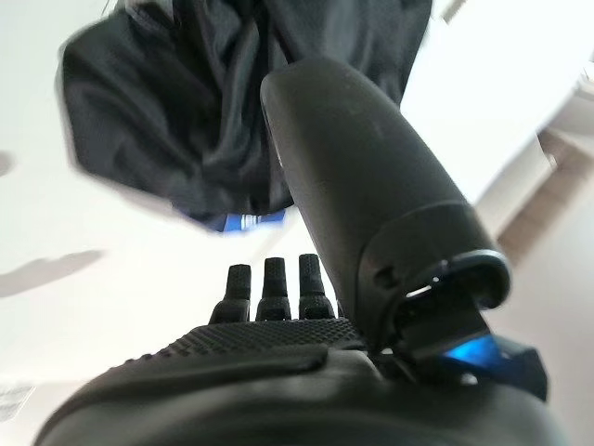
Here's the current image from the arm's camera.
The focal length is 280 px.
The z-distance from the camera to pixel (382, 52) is 13.1 inches.
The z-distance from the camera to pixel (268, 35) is 9.3 inches.
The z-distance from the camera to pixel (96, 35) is 8.9 inches.
